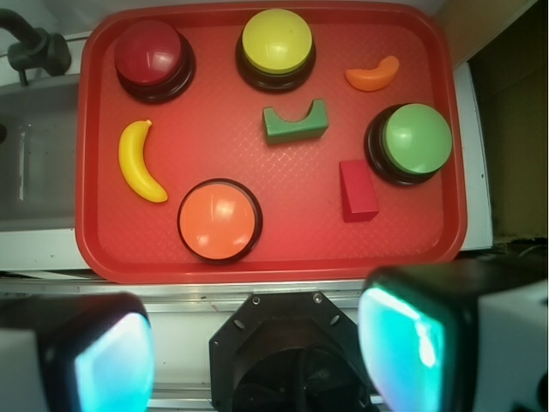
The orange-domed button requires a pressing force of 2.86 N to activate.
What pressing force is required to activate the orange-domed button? 2.86 N
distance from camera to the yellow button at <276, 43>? 28.5 cm
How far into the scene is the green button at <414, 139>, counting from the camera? 27.3 cm
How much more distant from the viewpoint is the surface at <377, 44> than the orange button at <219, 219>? 5.4 cm
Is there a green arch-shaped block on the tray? Yes, there is.
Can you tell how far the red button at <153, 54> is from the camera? 28.4 cm
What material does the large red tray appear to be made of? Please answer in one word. Plastic
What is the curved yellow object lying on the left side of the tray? It is a toy banana.
